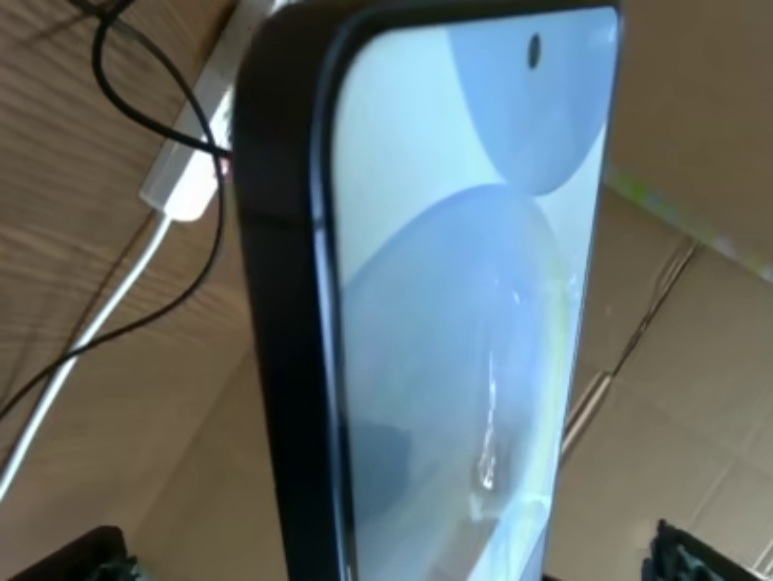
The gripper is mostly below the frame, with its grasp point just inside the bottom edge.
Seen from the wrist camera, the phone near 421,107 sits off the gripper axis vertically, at 6.8 cm up.
